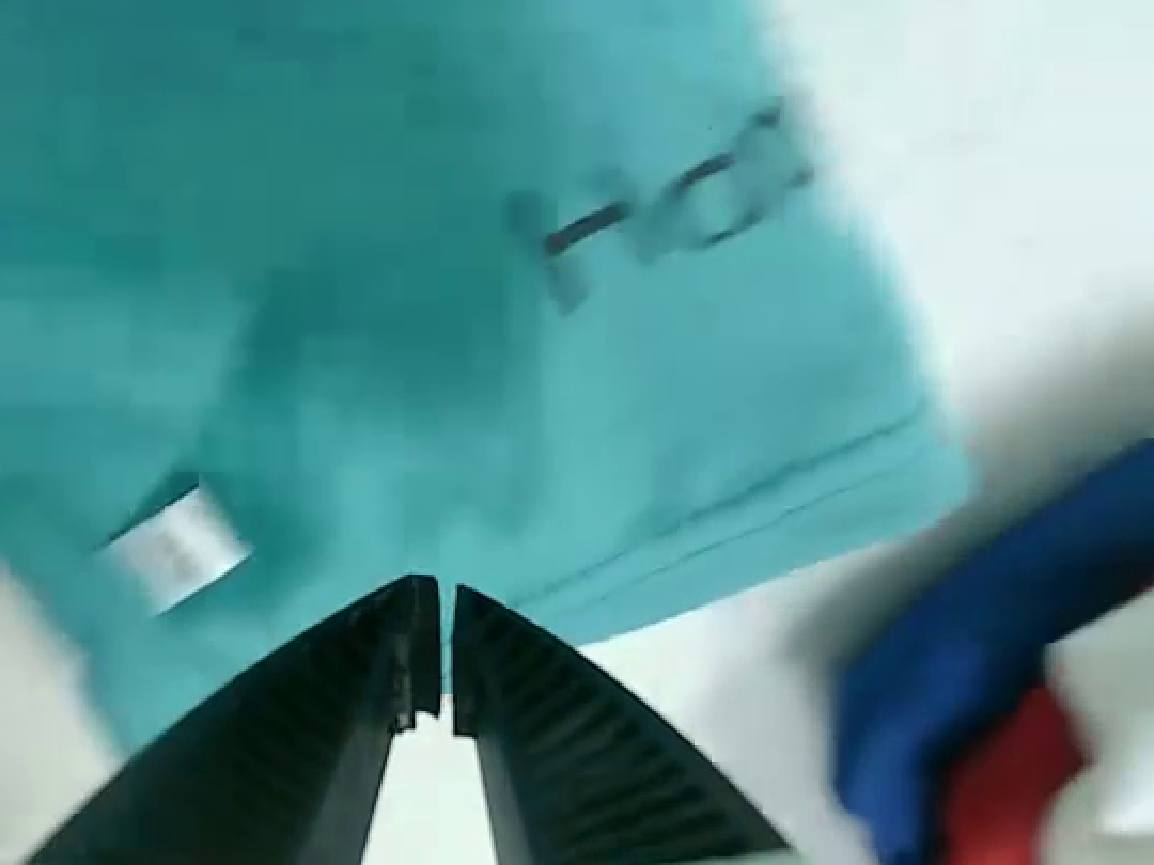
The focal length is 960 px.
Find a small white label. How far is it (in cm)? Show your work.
Location: (180, 547)
Edge pixels: (138, 578), (225, 520)
Span in pixels = sqrt((225 - 138)^2 + (578 - 520)^2) = 105 px
Actual span: about 1.9 cm
Distance = focal length * actual span / span in pixels = 960 * 1.9 / 105 = 17.4 cm
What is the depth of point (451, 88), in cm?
16.2
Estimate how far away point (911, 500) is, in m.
0.19
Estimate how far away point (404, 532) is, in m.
0.18
